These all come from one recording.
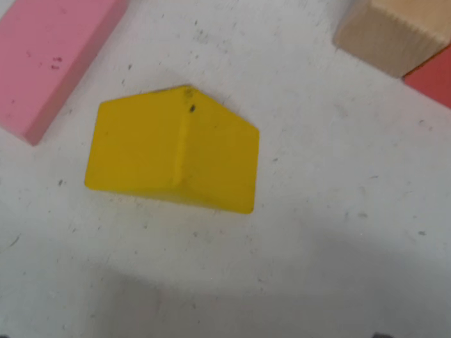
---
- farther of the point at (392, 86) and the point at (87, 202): The point at (392, 86)
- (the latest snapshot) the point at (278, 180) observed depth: 15 cm
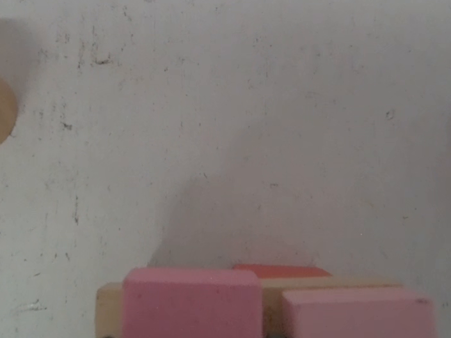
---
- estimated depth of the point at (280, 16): 16 cm
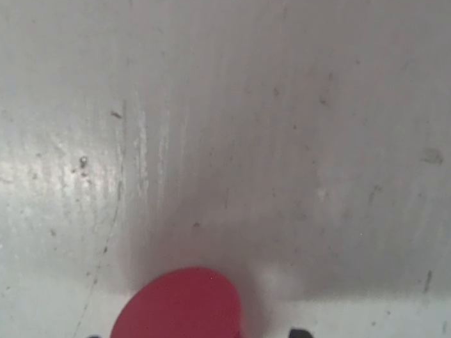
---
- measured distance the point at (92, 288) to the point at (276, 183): 5 cm
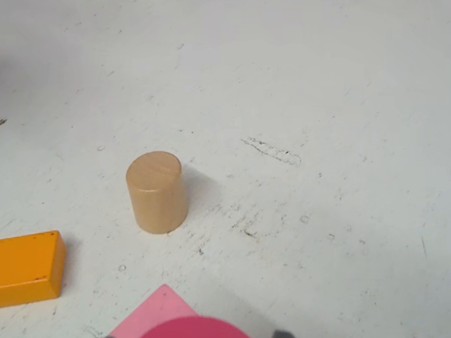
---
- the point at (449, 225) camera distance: 22 cm
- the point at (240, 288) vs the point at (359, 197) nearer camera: The point at (240, 288)
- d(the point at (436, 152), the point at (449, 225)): 5 cm
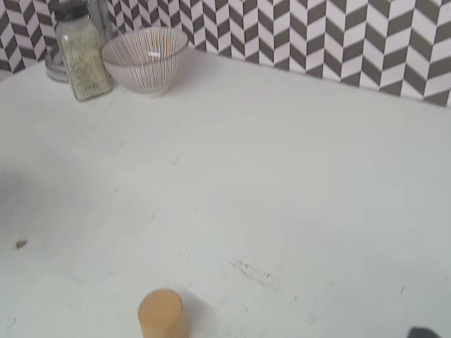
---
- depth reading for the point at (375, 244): 35 cm
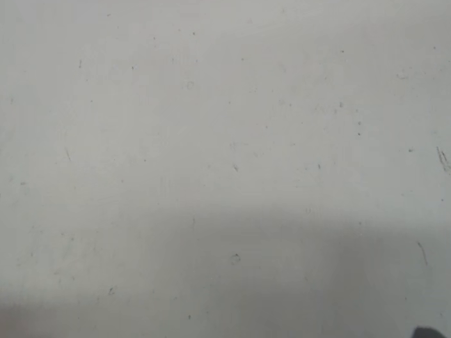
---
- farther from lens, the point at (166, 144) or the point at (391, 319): The point at (166, 144)
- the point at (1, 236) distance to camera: 20 cm
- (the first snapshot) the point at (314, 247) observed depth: 15 cm
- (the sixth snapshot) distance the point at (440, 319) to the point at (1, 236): 19 cm
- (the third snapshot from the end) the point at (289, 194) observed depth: 24 cm
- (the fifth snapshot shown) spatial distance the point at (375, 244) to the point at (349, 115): 18 cm
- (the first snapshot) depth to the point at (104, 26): 14 cm
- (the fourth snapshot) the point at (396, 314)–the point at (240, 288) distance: 6 cm
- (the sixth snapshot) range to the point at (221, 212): 19 cm
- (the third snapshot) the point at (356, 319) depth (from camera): 11 cm
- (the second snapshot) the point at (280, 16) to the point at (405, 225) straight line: 8 cm
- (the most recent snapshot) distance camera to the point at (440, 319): 16 cm
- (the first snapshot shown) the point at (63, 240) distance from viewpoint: 13 cm
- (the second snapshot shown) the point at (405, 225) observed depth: 15 cm
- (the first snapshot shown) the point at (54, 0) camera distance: 13 cm
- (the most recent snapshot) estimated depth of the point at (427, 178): 19 cm
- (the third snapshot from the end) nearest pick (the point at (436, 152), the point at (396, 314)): The point at (396, 314)
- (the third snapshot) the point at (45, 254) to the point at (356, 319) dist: 8 cm
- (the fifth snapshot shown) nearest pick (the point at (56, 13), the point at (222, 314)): The point at (222, 314)
